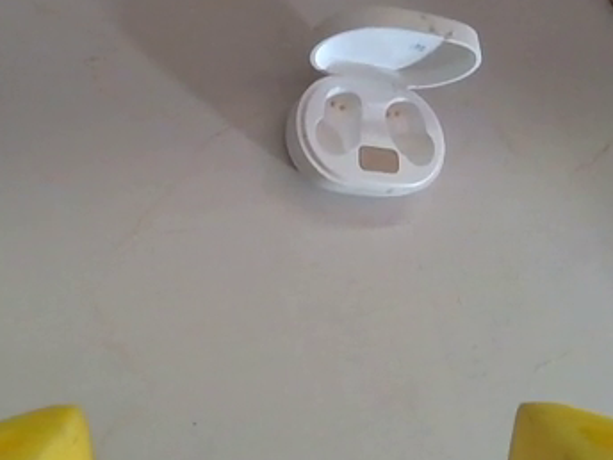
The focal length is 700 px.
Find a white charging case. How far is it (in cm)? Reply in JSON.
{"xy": [362, 134], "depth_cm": 23.9}
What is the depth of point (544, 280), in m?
0.281
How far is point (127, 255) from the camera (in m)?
0.213
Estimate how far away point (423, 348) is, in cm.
24.9
